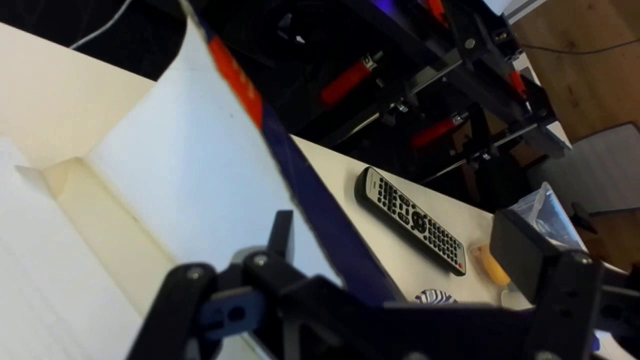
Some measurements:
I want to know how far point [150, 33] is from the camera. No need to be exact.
Maybe 124 cm.

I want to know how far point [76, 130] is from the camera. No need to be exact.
Maybe 24 cm.

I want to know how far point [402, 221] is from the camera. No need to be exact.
Maybe 44 cm.

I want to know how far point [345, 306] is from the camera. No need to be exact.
Maybe 9 cm.

